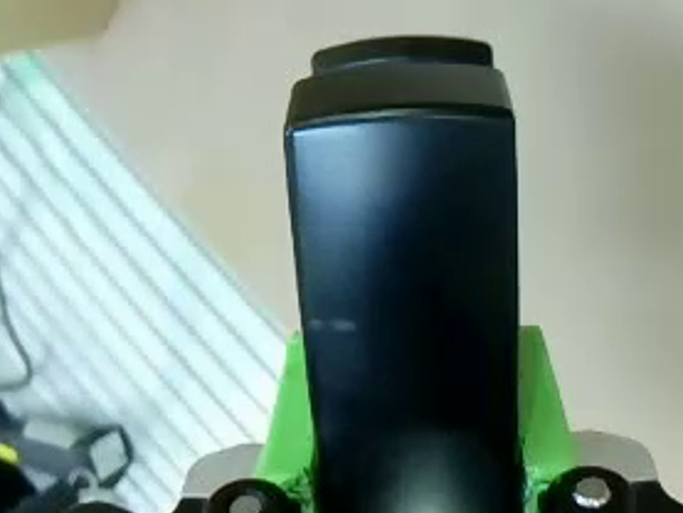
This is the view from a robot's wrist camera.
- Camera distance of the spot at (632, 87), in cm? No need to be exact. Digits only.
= 28
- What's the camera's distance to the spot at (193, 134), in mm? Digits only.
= 382
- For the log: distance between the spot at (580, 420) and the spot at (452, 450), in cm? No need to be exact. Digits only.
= 23
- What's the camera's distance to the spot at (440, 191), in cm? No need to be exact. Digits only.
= 11
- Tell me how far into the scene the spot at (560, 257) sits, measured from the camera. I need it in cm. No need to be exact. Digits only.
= 31
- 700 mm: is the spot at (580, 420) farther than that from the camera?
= no
